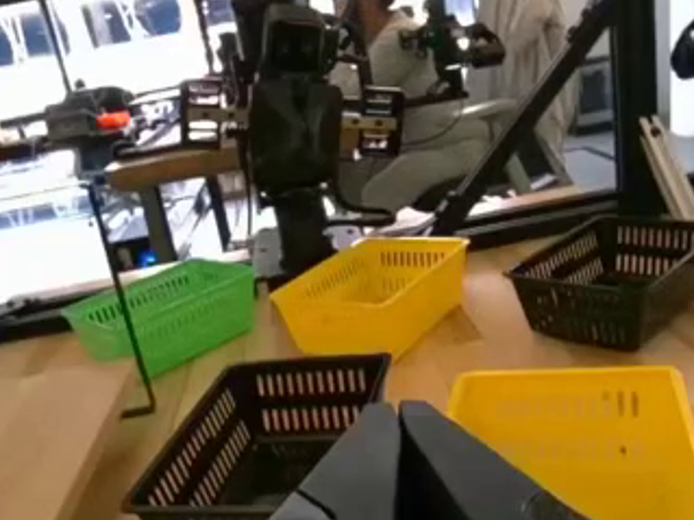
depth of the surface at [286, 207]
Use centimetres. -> Approximately 74.9 centimetres.
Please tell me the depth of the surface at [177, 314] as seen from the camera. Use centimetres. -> Approximately 60.2 centimetres.
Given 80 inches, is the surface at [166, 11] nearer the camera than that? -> No.
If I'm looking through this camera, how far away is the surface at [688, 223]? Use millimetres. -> Approximately 604 millimetres.
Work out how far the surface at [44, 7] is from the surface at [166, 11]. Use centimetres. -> Approximately 56.6 centimetres.
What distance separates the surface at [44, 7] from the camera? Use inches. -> Approximately 132.5 inches.
